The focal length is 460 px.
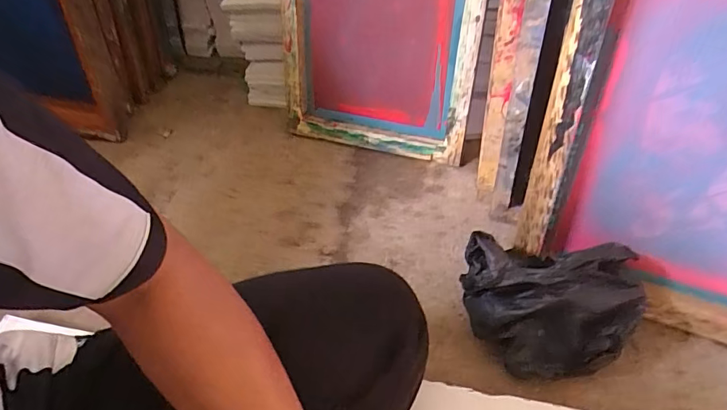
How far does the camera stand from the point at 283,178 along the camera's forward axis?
0.84m

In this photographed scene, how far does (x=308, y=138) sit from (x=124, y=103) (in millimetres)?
400

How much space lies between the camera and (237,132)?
942 millimetres

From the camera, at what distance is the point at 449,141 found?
2.614 feet

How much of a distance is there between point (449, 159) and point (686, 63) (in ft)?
1.36

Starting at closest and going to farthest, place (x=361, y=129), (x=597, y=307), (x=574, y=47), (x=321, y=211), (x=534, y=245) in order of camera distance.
(x=574, y=47) < (x=597, y=307) < (x=534, y=245) < (x=321, y=211) < (x=361, y=129)

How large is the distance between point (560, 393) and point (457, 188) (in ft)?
1.17

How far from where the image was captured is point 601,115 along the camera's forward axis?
0.50m

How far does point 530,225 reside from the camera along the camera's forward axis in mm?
590

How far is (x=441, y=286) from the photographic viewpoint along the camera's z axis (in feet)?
2.17

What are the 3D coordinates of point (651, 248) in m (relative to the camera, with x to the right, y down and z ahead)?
(0.355, 0.053, 0.560)

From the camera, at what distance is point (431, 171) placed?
2.677 ft

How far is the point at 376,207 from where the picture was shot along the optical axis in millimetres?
773

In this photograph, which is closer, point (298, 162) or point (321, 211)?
point (321, 211)

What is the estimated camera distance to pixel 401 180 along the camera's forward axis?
80.7 cm

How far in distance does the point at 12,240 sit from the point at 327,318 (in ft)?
0.94

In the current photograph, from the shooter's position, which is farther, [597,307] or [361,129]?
[361,129]

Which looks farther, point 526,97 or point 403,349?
point 526,97

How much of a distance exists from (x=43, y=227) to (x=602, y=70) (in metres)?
0.49

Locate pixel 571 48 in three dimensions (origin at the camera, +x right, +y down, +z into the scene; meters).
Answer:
(0.202, -0.152, 0.442)

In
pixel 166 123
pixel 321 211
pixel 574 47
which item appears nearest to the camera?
pixel 574 47

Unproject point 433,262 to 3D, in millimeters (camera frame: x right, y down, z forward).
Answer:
(107, 87, 695)

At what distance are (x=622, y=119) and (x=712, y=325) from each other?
0.935 feet
